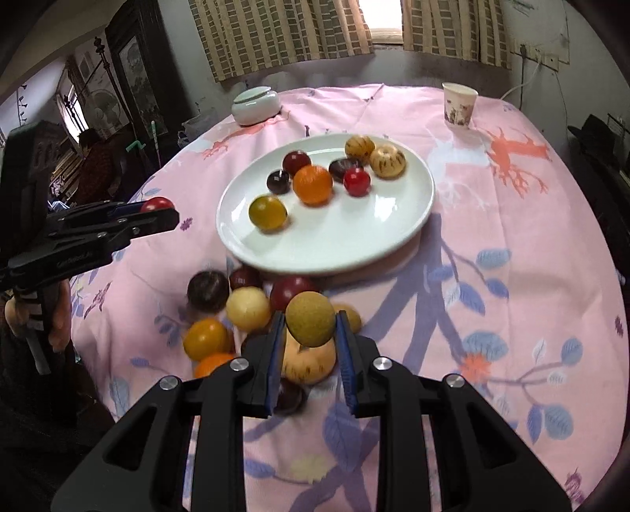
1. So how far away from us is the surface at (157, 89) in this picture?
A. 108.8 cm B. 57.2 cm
A. 108.8 cm
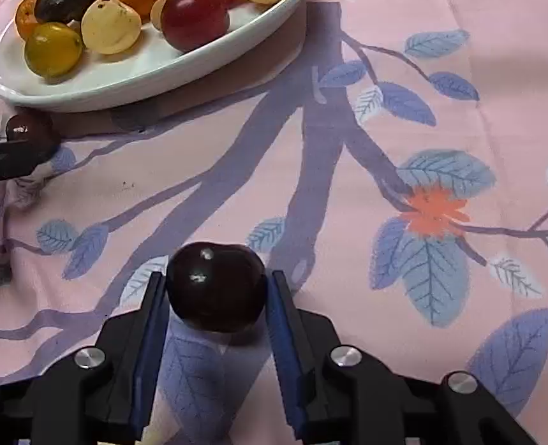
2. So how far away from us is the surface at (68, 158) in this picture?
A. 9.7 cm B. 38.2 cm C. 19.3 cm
C. 19.3 cm
